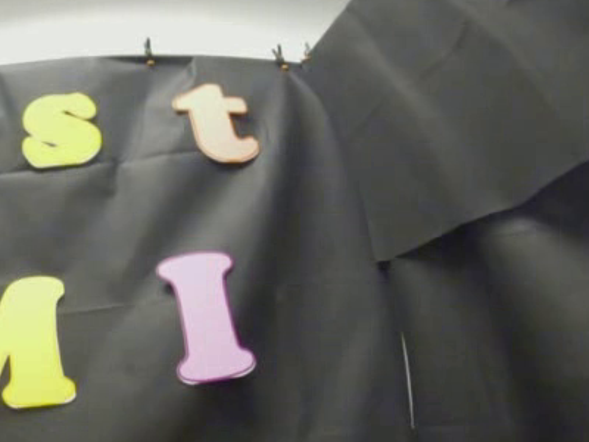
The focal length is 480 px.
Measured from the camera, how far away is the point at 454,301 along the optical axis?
2.874ft

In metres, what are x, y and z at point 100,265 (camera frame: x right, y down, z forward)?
(-0.387, 0.098, 0.887)

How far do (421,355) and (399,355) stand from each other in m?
0.084

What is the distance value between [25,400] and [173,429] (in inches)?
11.50

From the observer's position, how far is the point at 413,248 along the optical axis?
996 millimetres

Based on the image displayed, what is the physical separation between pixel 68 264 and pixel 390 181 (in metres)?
0.737

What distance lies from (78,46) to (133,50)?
0.524ft

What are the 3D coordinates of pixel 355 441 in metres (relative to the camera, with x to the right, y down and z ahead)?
(0.159, 0.487, 0.885)

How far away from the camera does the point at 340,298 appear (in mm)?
1039

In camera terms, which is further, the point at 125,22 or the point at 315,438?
the point at 125,22

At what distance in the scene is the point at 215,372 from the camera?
853mm

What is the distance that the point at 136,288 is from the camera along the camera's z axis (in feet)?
2.913

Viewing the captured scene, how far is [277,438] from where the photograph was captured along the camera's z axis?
2.791ft

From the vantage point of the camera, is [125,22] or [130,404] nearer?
[130,404]

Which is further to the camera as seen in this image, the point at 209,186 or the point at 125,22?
the point at 125,22

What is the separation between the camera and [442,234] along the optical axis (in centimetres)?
91.7

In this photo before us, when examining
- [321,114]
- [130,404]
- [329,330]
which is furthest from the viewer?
[321,114]

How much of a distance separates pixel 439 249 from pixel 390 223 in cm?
17.2

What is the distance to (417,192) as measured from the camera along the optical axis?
98.9 cm

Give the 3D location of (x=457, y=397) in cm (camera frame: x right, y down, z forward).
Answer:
(34.1, 33.6, 82.4)

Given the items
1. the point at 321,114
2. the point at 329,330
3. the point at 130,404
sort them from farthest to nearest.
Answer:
1. the point at 321,114
2. the point at 329,330
3. the point at 130,404

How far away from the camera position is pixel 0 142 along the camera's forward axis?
93.3 centimetres

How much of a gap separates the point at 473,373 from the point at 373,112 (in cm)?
67.4
